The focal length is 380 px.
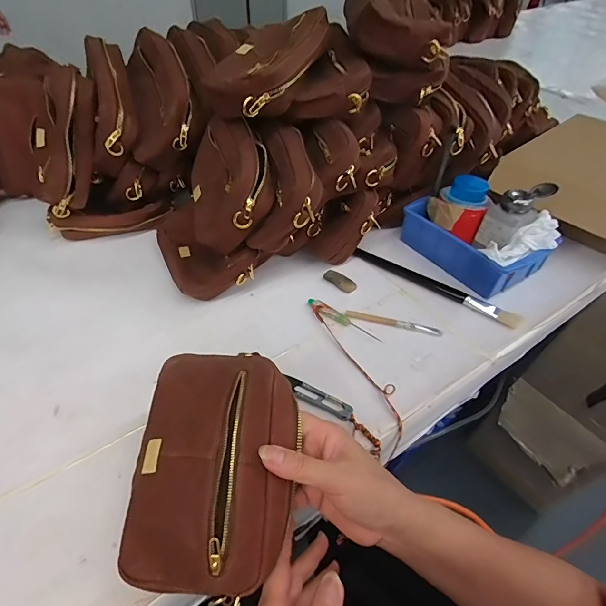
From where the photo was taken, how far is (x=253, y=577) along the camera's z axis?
0.848 ft

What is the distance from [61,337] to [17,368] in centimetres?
6.1

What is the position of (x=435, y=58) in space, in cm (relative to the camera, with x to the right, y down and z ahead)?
(17.4, -32.2, 52.6)

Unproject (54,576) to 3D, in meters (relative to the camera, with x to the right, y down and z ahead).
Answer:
(-0.216, 0.239, 0.309)

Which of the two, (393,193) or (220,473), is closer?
(220,473)

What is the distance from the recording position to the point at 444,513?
294 millimetres

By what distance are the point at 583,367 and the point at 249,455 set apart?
0.793 m

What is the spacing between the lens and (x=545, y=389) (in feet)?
2.904

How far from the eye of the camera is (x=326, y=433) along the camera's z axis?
1.001ft

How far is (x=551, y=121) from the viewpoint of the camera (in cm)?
83.9

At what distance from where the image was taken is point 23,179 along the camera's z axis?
722 millimetres

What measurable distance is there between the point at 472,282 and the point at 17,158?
0.841m

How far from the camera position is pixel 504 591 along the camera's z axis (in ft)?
0.952

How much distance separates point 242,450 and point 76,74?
0.602 m

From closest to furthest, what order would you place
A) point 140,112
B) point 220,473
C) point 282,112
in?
point 220,473
point 282,112
point 140,112

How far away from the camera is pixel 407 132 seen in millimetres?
590

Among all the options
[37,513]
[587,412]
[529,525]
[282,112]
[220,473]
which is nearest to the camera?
[220,473]

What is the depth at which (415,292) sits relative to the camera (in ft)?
1.896

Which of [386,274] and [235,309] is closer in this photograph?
[235,309]

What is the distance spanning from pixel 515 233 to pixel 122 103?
60.3cm

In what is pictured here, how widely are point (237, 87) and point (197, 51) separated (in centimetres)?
19.6

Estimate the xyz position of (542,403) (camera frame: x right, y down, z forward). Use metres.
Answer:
(0.560, 0.239, 0.908)

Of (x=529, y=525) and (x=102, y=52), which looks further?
(x=529, y=525)
